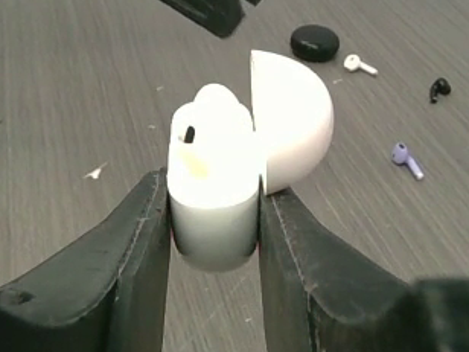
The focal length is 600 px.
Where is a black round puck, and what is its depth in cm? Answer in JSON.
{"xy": [314, 41], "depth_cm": 58.4}
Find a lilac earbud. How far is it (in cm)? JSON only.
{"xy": [402, 156], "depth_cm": 46.8}
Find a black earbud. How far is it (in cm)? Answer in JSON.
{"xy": [439, 87], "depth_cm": 55.2}
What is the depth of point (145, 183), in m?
0.138
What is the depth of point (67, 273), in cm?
8.6
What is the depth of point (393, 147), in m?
0.488
